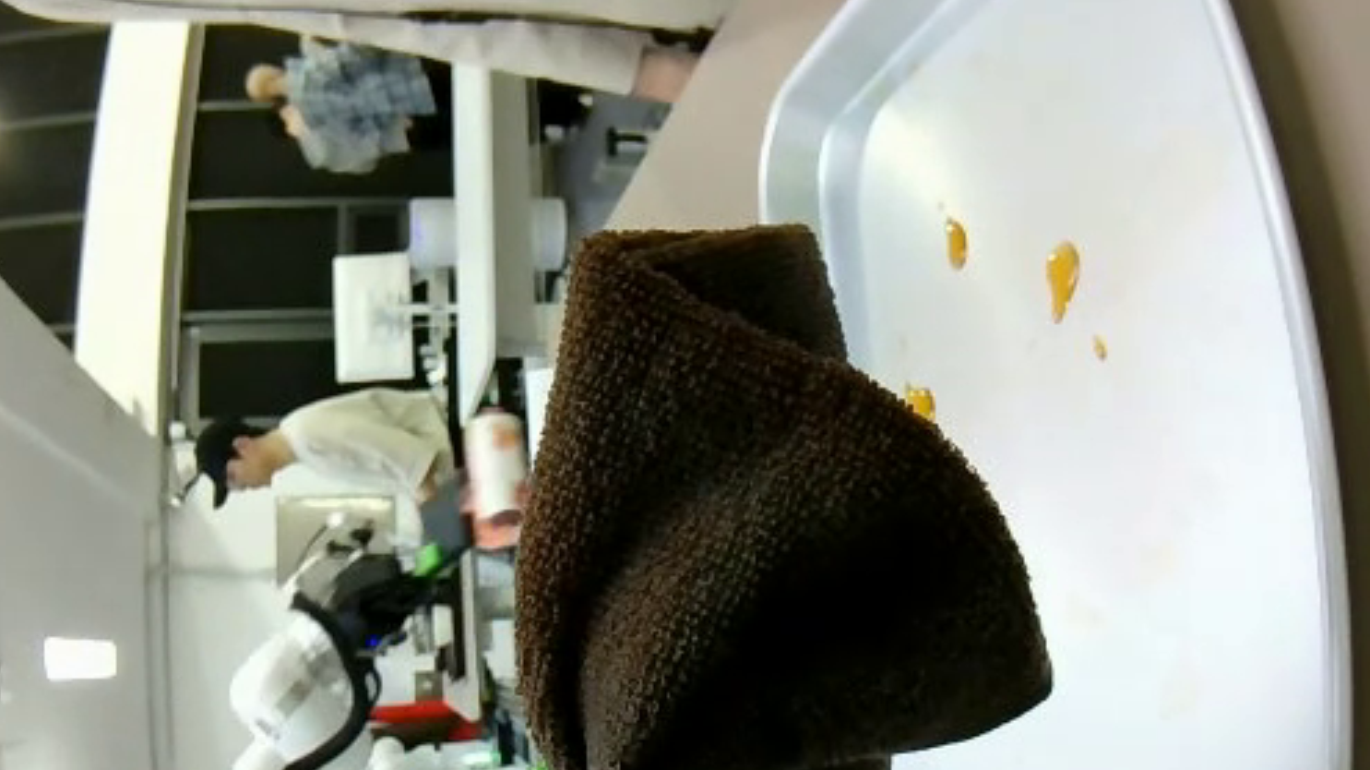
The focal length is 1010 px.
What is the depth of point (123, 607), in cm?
481.6
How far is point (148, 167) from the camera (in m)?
5.346
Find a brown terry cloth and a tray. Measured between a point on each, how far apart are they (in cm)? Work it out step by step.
Brown terry cloth: at (776, 585), depth ≈ 11.2 cm
Tray: at (1033, 78), depth ≈ 29.7 cm
Gap in the image plane ≈ 20.5 cm
Depth gap = 29.7 - 11.2 = 18.5 cm
Distance = √(gap in the image plane² + depth gap²) = √(20.5² + 18.5²) = 27.6 cm
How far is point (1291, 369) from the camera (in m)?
0.204
